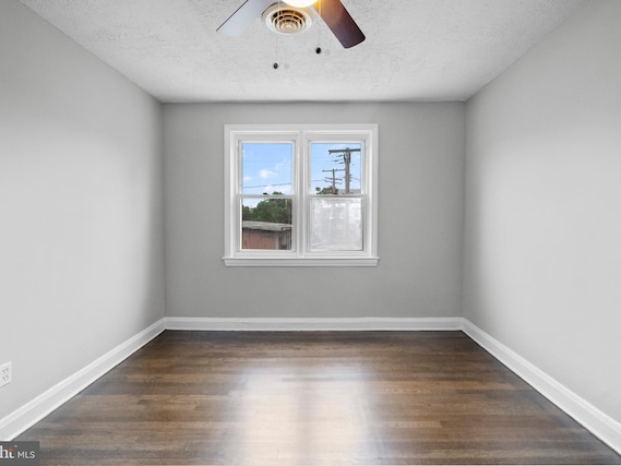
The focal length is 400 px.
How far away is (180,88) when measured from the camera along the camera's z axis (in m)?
3.81

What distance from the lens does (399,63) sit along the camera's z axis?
319cm

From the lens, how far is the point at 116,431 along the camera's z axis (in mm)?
2248

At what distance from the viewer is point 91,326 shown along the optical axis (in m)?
2.99

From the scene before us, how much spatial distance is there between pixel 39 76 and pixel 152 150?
1589mm

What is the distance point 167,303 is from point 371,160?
2.71 meters

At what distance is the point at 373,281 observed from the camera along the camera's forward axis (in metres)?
4.29

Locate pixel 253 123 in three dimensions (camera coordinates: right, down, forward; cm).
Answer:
(-61, -117, 425)

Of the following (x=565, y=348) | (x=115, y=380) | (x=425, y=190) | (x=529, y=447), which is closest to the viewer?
(x=529, y=447)

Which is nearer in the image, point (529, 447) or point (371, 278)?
point (529, 447)

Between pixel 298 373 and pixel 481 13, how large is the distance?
2.78 meters

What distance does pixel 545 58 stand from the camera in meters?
2.74

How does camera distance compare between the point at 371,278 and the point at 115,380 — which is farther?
the point at 371,278

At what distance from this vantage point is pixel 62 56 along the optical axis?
2.66 meters

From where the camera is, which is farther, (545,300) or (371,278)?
(371,278)

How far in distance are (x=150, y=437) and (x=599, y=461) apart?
2.35m

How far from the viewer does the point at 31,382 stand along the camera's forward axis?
2.38 m

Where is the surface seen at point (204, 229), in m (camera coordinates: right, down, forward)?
(-1.15, -0.04, 4.30)

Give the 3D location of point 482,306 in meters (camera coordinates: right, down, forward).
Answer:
(1.66, 0.70, 3.80)

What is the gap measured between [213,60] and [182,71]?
0.38 meters

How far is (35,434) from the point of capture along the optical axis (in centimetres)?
223

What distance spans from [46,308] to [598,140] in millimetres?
3466

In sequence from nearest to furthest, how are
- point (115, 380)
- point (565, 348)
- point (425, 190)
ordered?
point (565, 348)
point (115, 380)
point (425, 190)
